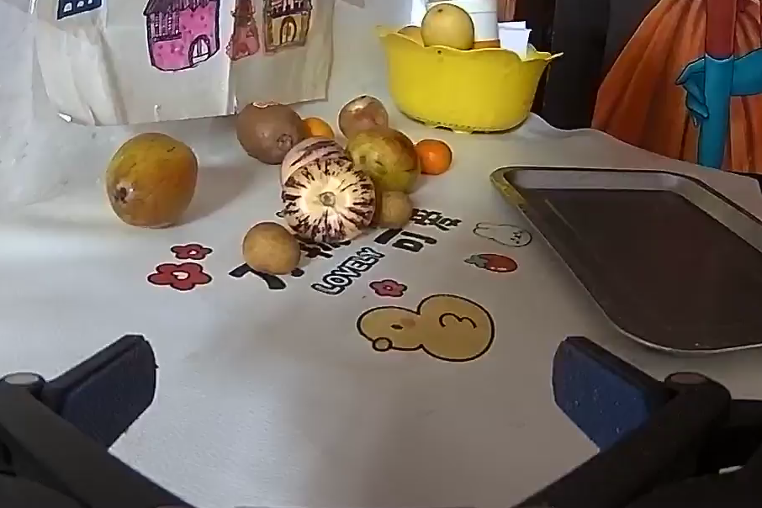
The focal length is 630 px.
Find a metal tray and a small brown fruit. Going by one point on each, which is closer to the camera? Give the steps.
Metal tray: at (677, 256), depth ≈ 38.5 cm
Small brown fruit: at (271, 247), depth ≈ 30.8 cm
Comparison: 30.8 < 38.5
Answer: small brown fruit
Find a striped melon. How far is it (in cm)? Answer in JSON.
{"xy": [328, 201], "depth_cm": 34.3}
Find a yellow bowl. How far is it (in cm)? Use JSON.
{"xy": [463, 83], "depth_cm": 64.2}
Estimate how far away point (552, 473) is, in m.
0.190
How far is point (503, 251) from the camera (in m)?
0.378
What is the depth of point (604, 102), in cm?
101.2
